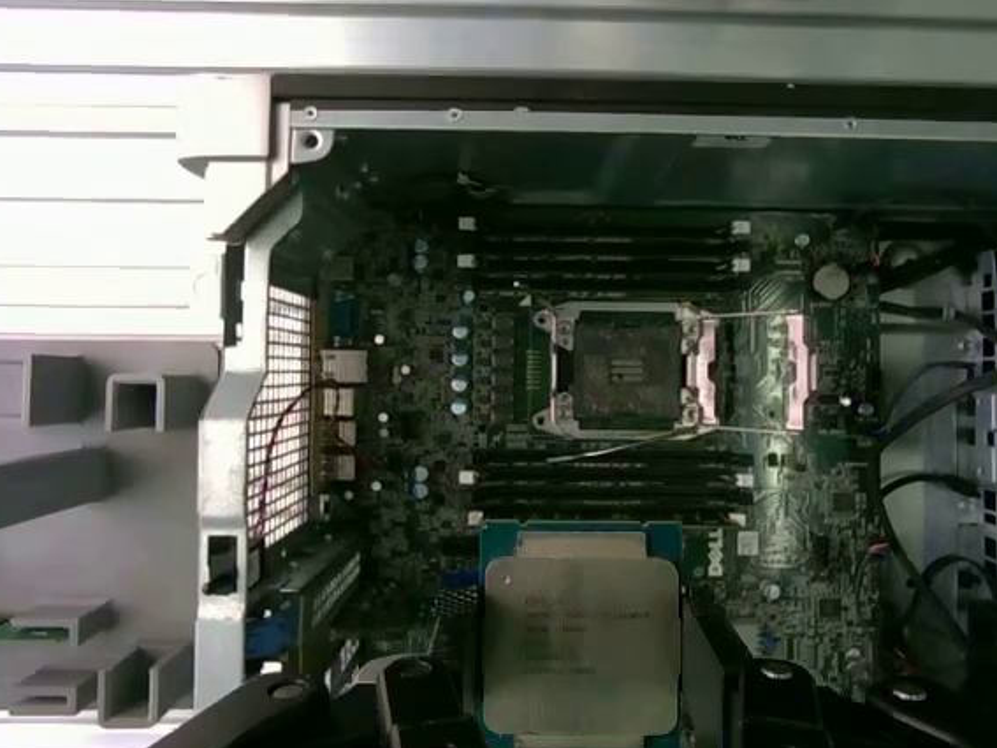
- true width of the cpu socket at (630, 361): 87 millimeters
